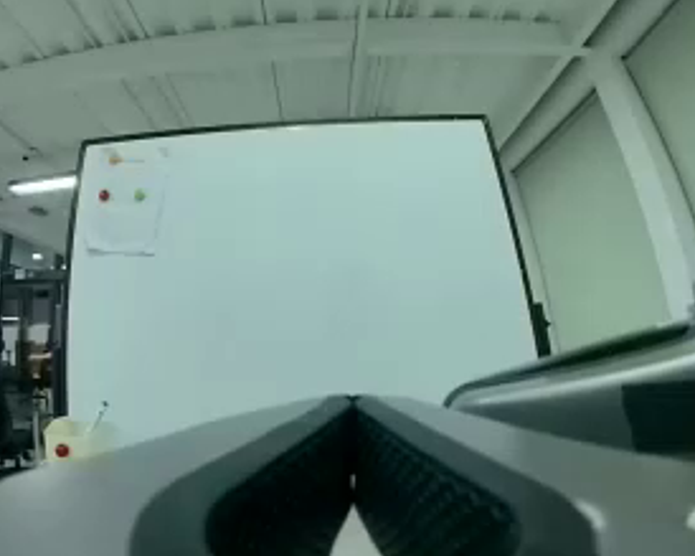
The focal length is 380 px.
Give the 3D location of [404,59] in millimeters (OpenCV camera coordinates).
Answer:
(337, -1279, 2003)

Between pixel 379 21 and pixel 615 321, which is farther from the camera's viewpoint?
pixel 615 321

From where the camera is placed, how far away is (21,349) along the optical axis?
12.102 feet

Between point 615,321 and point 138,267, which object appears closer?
point 138,267

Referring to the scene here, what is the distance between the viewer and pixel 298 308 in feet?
2.698

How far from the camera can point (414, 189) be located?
88.5cm

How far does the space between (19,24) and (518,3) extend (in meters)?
2.720

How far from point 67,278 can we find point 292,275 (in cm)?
53.8

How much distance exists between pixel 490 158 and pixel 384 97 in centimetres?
169.9

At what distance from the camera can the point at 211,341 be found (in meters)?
0.799

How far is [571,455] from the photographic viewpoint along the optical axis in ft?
0.227

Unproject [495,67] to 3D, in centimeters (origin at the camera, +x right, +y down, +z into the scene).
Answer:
(96.2, -133.4, 211.9)

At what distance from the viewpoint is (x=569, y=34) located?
1.807m

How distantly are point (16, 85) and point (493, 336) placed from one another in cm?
267.4

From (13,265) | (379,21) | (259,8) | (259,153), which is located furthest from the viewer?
(13,265)

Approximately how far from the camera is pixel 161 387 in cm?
77.5

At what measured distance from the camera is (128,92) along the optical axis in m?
2.047

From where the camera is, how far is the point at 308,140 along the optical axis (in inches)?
34.88

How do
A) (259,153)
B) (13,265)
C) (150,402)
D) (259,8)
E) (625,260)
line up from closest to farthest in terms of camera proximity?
1. (150,402)
2. (259,153)
3. (259,8)
4. (625,260)
5. (13,265)

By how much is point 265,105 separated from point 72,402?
7.158ft

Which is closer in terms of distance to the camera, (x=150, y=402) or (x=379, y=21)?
(x=150, y=402)

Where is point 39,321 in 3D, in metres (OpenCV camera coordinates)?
(-3.539, 0.606, 3.794)

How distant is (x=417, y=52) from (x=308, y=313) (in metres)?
1.661
